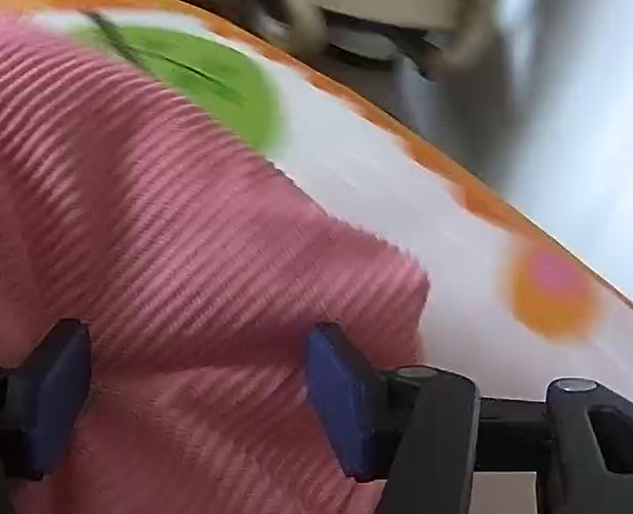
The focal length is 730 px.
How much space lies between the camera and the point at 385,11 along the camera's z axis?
0.994 meters

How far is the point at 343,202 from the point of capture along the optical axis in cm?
31.1

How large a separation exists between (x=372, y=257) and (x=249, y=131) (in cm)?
19.3

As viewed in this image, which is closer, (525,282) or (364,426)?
(364,426)

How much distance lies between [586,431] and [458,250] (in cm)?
22.1

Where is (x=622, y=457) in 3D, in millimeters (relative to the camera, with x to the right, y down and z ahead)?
(39, 26, 84)

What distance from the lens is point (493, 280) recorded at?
0.948ft

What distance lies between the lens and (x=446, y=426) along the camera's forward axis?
8.9cm

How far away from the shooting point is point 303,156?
33.3 centimetres

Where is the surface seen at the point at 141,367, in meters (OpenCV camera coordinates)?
(-0.035, 0.023, 0.144)

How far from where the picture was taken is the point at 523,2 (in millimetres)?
1214

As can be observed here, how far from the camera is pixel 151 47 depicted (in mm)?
392

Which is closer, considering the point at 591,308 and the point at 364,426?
the point at 364,426

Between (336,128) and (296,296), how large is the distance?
22.6 cm

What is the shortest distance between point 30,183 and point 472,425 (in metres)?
0.113

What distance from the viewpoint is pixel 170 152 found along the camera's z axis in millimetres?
168

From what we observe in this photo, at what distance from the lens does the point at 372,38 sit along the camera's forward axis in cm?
108.5

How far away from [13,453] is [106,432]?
38 millimetres

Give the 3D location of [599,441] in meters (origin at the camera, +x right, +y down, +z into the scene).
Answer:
(0.037, 0.024, 0.088)

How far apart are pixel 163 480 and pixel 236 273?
0.048 m
